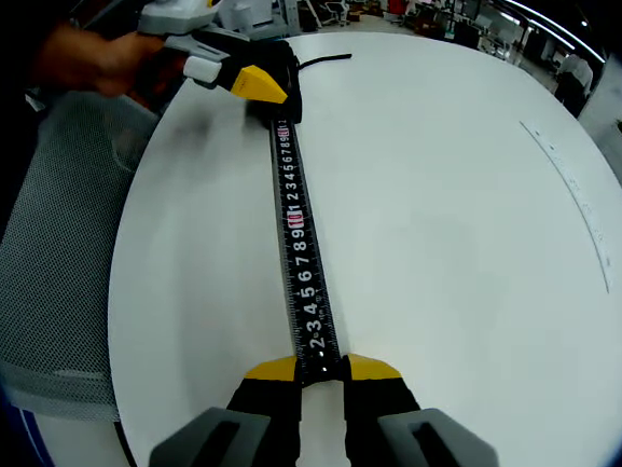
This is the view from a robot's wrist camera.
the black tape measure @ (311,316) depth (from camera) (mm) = 117
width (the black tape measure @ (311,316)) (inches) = 0.8
